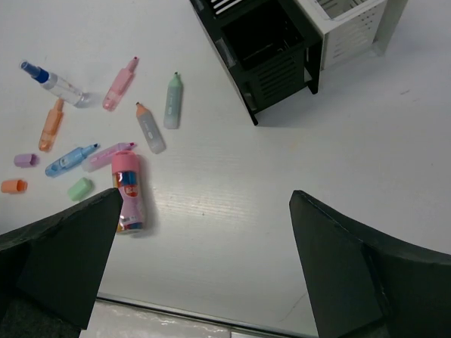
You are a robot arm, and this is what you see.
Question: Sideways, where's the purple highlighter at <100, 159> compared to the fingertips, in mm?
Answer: left by 194 mm

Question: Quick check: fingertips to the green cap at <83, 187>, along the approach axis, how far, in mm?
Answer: 202 mm

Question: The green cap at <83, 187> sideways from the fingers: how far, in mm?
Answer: left by 219 mm

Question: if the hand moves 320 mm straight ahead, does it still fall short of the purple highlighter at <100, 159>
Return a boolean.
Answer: false

